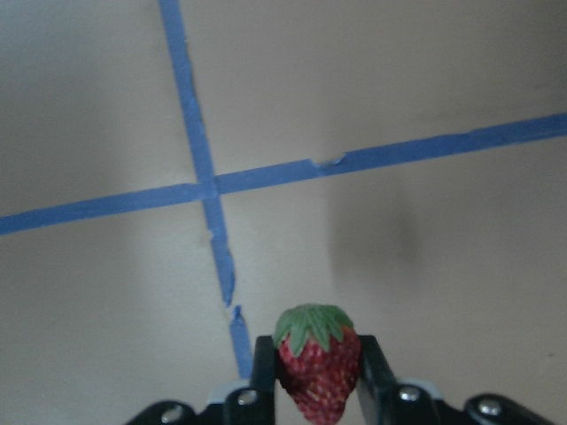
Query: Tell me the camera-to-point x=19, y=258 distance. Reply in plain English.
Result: Somewhere near 23.2 centimetres.
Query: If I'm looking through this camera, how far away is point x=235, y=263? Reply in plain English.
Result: It's about 21.5 centimetres away.
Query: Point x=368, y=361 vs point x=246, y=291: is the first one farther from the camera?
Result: no
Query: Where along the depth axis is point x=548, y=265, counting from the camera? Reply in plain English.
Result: It's roughly 19.4 centimetres from the lens.
